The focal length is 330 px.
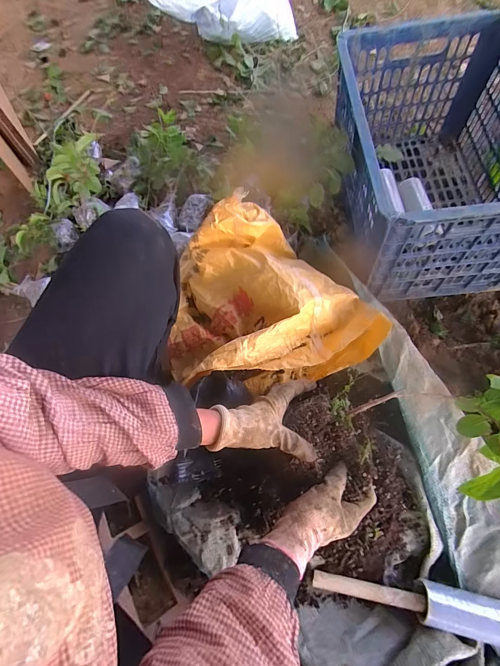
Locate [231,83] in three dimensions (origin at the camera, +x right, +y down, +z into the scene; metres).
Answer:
(-0.068, -0.935, 1.234)

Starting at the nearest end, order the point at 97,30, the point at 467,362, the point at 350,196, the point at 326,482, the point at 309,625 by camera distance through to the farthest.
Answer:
1. the point at 326,482
2. the point at 309,625
3. the point at 467,362
4. the point at 350,196
5. the point at 97,30

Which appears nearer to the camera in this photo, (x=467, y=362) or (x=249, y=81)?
(x=467, y=362)

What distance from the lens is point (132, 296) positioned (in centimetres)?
35.5

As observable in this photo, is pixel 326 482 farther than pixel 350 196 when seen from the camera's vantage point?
No

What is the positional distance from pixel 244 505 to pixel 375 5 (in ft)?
5.88

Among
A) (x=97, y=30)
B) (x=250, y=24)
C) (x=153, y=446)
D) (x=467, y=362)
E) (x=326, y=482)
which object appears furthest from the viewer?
(x=97, y=30)

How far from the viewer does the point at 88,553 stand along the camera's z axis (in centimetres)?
23.1

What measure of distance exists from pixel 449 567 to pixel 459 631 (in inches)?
2.81

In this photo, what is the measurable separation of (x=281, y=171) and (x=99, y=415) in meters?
0.68

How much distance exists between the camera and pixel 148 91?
1.24 meters

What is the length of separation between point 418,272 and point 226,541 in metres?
0.56

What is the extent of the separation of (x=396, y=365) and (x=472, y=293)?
0.30m

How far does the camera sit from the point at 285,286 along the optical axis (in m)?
0.52

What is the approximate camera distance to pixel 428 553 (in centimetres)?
48.0

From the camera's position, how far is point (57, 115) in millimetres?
1145

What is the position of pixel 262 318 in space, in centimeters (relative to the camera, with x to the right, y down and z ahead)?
(2.0, -2.4, 55.3)

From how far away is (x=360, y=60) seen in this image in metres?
0.69

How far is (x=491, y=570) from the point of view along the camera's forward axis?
46.7 centimetres

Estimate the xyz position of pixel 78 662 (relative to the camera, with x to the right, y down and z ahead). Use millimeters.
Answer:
(-101, 194, 194)

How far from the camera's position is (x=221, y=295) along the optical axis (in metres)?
0.60

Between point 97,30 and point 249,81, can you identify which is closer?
point 249,81

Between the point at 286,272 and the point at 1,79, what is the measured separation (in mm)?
1594
